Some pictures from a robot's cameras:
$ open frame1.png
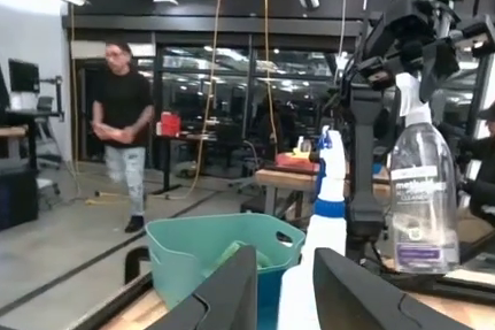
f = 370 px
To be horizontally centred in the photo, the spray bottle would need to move left.
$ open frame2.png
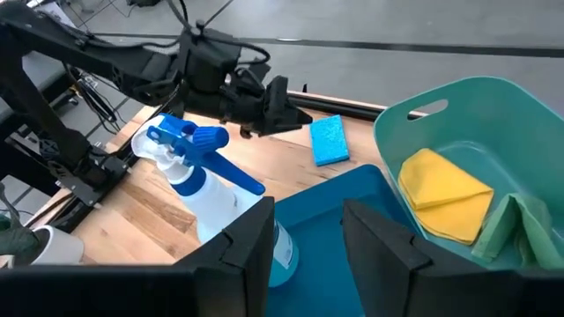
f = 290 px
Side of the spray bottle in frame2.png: left.
